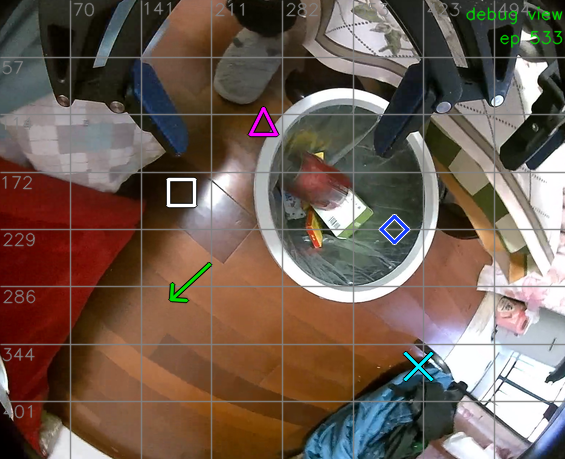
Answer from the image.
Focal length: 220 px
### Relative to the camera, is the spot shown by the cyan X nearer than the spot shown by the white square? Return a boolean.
false

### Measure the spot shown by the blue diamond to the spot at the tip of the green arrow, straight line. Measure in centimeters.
47.5

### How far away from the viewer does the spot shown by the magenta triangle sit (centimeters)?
45.9

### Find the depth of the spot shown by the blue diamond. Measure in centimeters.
30.5

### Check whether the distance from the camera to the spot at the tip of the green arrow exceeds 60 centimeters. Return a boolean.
false

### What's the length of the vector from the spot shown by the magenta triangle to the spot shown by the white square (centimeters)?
23.7

